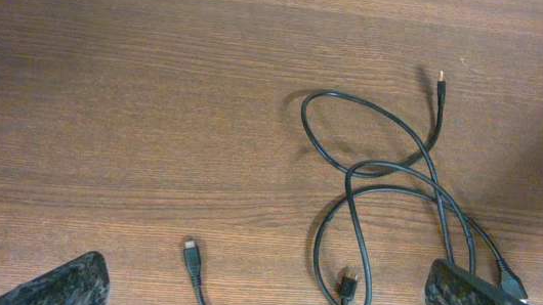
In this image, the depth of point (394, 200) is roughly 37.6 cm.
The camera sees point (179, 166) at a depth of 36.3 cm.
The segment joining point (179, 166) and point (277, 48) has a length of 18.4 cm.
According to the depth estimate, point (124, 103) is 37.4 cm from the camera.
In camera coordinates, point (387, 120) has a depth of 40.1 cm.
